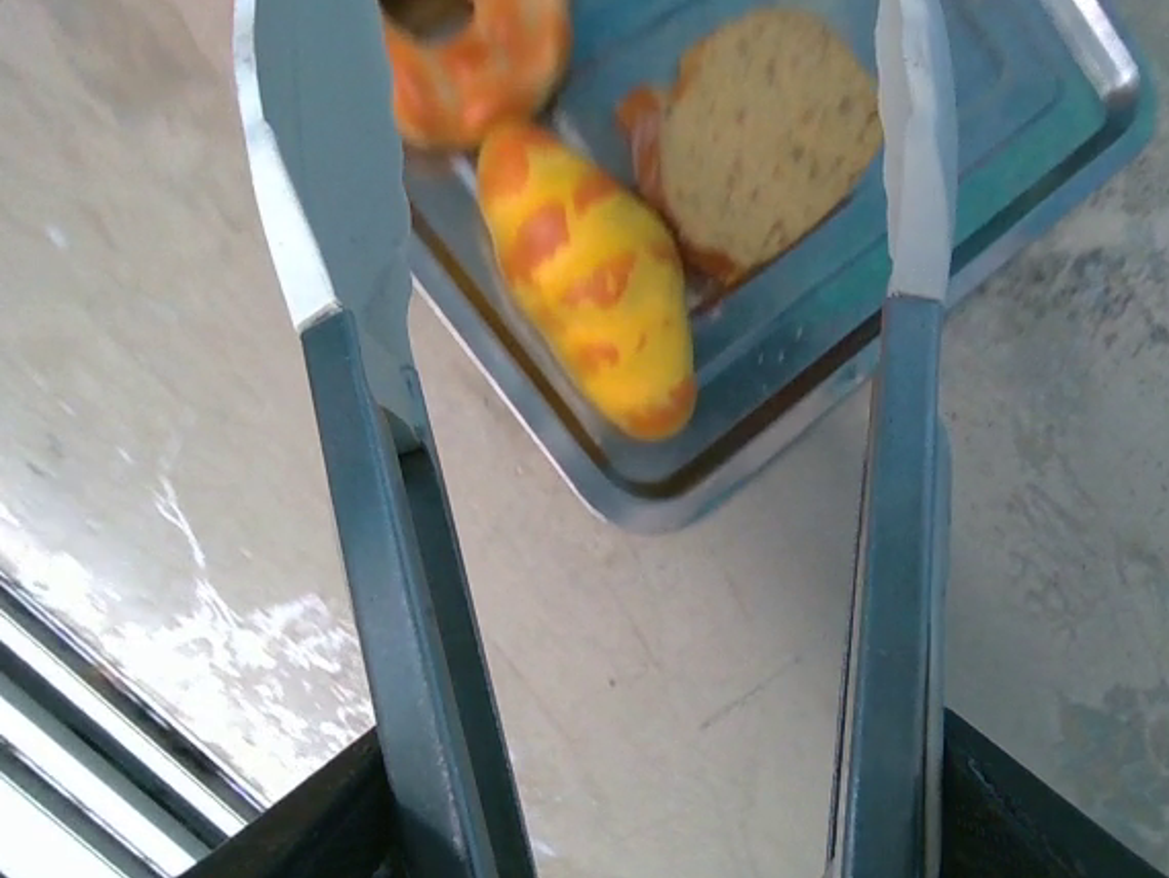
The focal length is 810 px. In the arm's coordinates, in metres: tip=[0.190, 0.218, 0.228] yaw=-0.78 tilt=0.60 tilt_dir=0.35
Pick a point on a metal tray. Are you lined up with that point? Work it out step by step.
Metal tray: pixel (1055, 99)
Spot straight below the gripper: (511, 593)
Offset right in the picture ≈ 0.259 m
Offset up in the picture ≈ 0.228 m
Picture right, in the arm's axes = (cos(yaw), sin(yaw)) = (cos(-0.78), sin(-0.78)) = (0.711, -0.703)
Picture up, in the arm's axes = (-sin(yaw), cos(yaw)) = (0.703, 0.711)
Move = offset right × picture right + offset up × picture up = 0.259 × (0.711, -0.703) + 0.228 × (0.703, 0.711) = (0.344, -0.020) m
New position = tip + move = (0.190, 0.218) + (0.344, -0.020) = (0.534, 0.198) m
Length of the move = √(0.344² + (-0.020)²) = 0.345 m
Lined up (within 0.02 m)? 0.345 ≥ 0.02, so no
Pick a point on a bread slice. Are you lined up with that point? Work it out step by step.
Bread slice: pixel (768, 136)
Spot straight below the gripper: (511, 593)
Offset right in the picture ≈ 0.098 m
Offset up in the picture ≈ 0.180 m
Picture right, in the arm's axes = (cos(yaw), sin(yaw)) = (cos(-0.78), sin(-0.78)) = (0.711, -0.703)
Picture up, in the arm's axes = (-sin(yaw), cos(yaw)) = (0.703, 0.711)
Move = offset right × picture right + offset up × picture up = 0.098 × (0.711, -0.703) + 0.180 × (0.703, 0.711) = (0.196, 0.059) m
New position = tip + move = (0.190, 0.218) + (0.196, 0.059) = (0.386, 0.277) m
Length of the move = √(0.196² + 0.059²) = 0.205 m
Lined up (within 0.02 m)? 0.205 ≥ 0.02, so no
